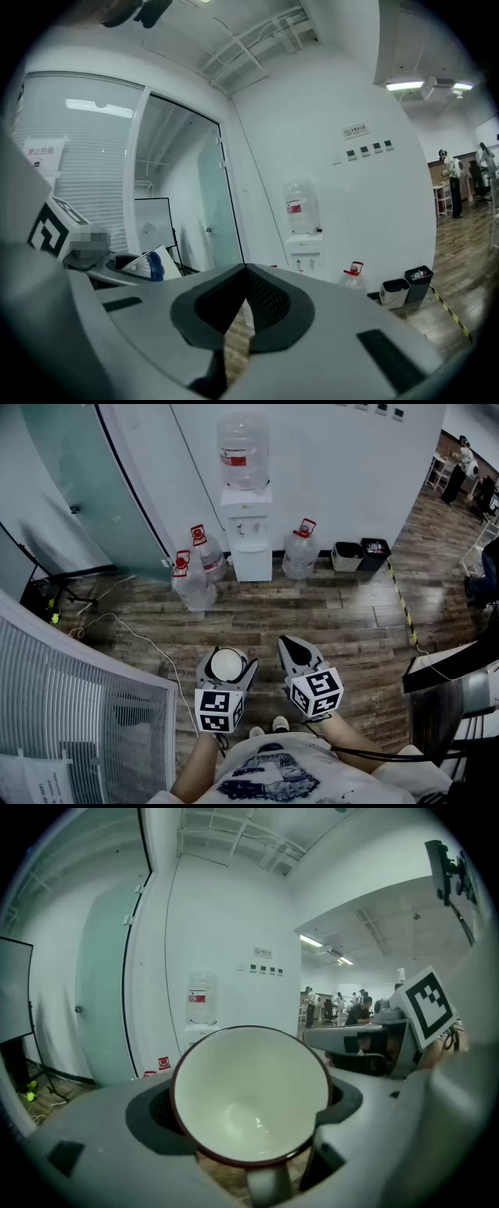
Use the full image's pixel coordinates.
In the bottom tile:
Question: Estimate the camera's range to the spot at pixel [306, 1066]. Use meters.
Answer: Roughly 0.07 meters

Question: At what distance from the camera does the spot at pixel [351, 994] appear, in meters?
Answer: Roughly 4.67 meters

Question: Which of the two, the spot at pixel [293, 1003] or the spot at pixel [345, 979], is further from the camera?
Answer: The spot at pixel [345, 979]

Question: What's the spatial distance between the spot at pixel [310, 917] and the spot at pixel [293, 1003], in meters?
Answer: Roughly 1.23 meters

